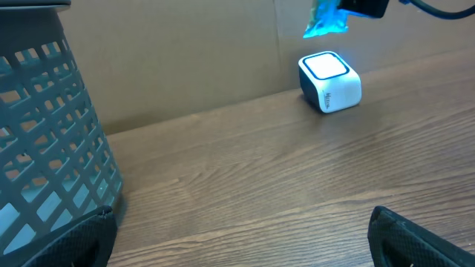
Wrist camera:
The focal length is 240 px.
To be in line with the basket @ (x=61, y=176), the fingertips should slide 6.6 inches to the left.
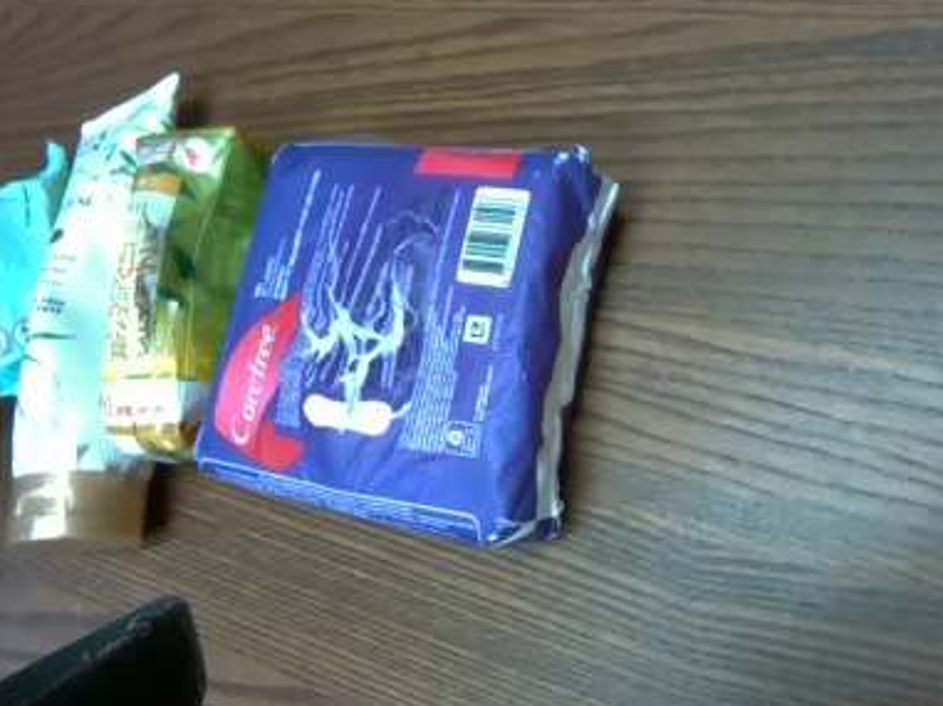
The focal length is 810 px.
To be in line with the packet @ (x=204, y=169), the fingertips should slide 6.0 inches to the left.
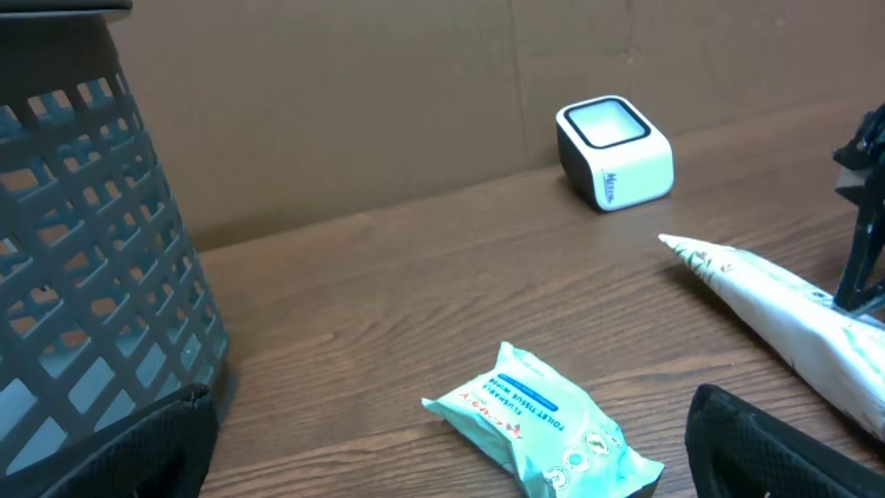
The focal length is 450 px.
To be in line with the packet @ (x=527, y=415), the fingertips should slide 1.8 inches to the right.
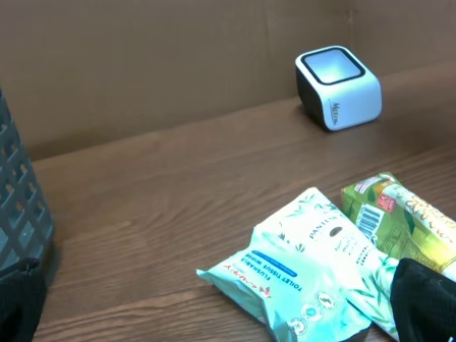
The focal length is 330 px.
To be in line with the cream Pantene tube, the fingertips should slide 3.4 inches to the right.
